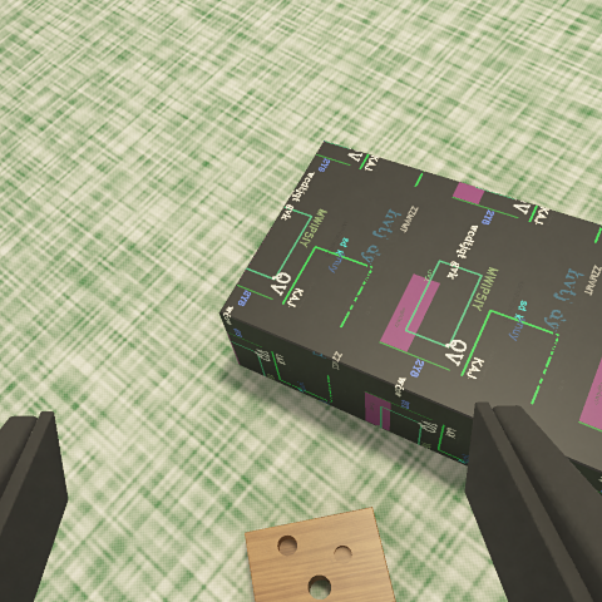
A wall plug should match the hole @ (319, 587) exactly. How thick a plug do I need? 1 centimeter.
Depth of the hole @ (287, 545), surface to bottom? 1 centimeter.
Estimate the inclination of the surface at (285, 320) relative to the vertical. 90 degrees.
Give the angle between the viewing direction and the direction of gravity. 30 degrees.
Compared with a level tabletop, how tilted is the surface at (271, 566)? 0 degrees.
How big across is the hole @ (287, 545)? 1 centimeter.
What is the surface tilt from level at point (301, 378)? 90 degrees.
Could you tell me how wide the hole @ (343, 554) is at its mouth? 1 centimeter.
